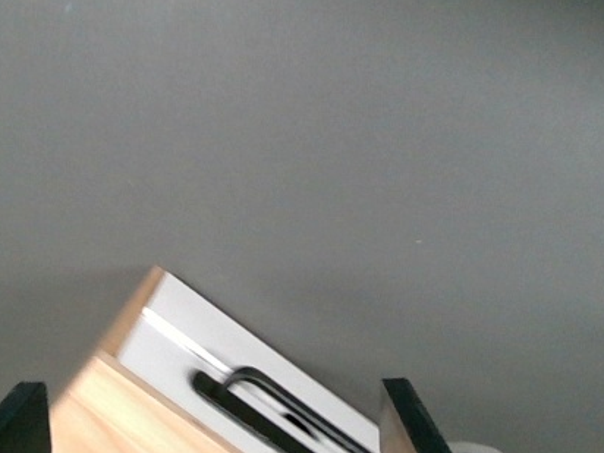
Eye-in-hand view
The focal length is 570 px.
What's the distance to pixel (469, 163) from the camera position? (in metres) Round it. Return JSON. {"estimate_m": 0.55}
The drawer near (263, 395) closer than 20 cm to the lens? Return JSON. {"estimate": false}
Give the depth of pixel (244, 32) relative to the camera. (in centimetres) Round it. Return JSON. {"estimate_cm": 51}
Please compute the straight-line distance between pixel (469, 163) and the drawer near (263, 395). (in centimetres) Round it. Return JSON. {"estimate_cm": 29}
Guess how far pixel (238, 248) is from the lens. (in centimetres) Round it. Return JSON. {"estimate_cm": 55}
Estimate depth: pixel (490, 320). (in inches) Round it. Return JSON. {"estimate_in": 23}
